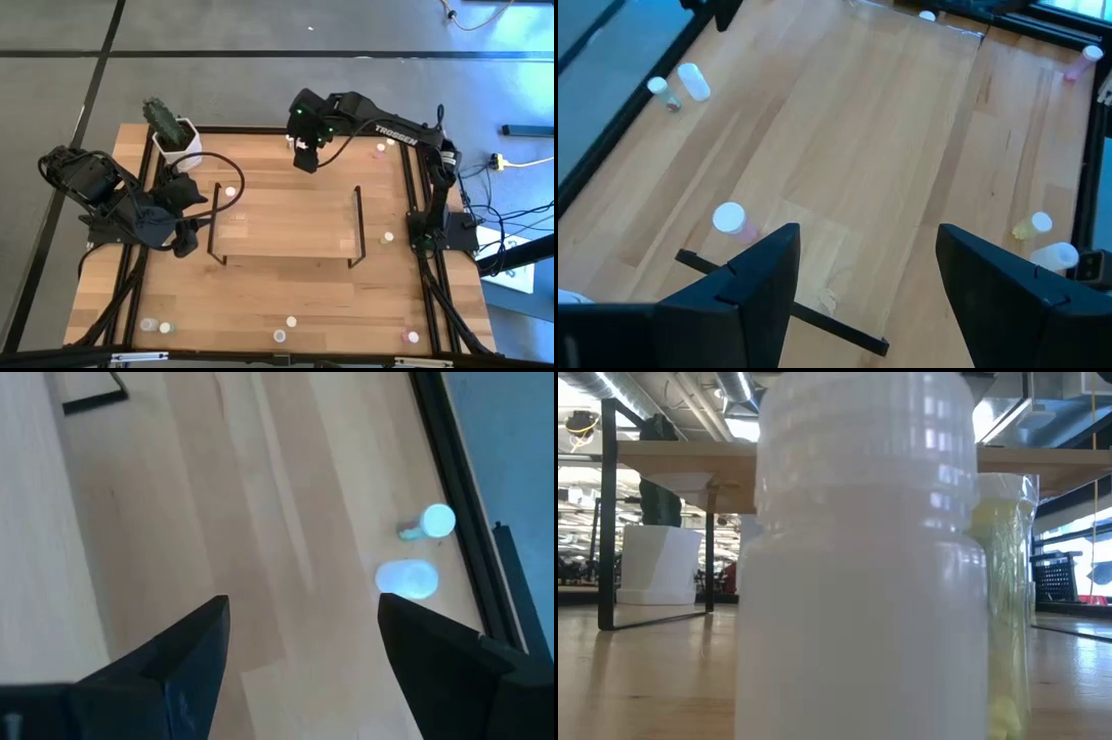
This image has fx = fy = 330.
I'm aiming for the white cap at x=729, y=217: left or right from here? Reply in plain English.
The white cap at x=729, y=217 lies to the gripper's left.
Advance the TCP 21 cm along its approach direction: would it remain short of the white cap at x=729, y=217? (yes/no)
no
